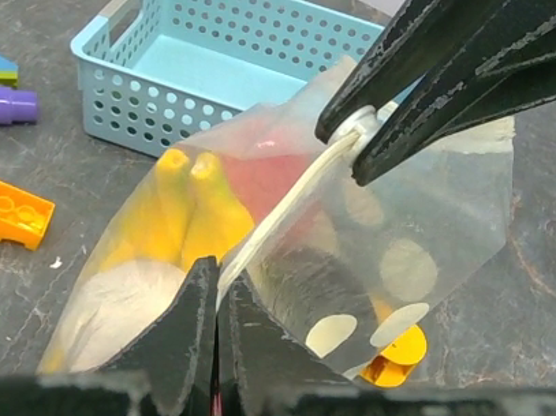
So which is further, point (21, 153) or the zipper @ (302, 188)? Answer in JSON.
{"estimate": "point (21, 153)"}
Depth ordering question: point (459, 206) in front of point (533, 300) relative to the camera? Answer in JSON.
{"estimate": true}
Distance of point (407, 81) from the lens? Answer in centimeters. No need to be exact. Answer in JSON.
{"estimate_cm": 15}
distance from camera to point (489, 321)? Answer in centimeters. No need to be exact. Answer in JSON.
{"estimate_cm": 46}
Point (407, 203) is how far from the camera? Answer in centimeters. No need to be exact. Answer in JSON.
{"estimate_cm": 22}
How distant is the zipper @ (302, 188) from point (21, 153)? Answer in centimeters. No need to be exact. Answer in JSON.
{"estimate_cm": 38}
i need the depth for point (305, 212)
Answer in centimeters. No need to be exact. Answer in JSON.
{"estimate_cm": 17}
